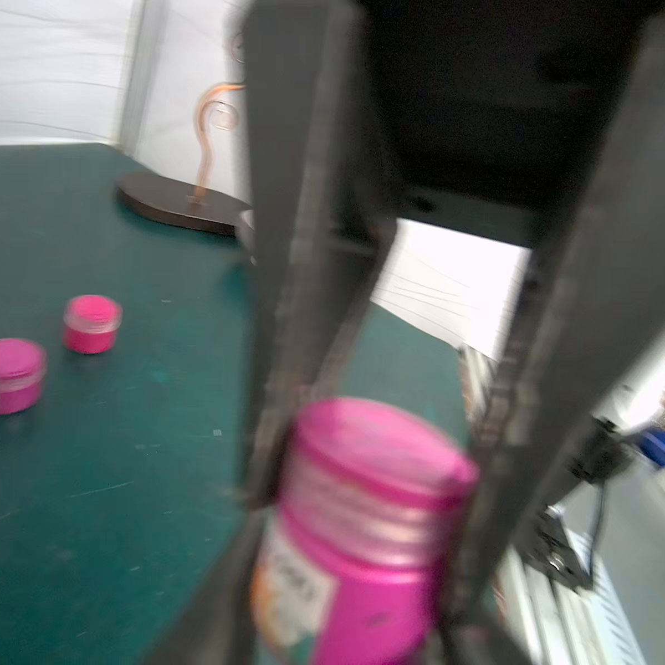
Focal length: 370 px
How far is the magenta paint jar near [352, 603] from my fingertips? I need it in m. Return JSON.
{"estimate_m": 0.03}
What's the depth to the pink paint jar near [9, 363]? I need it in m. Return JSON.
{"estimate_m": 0.23}
Should you shift left or right to be lined up with the pink paint jar near [9, 363]? Return JSON.
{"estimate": "left"}
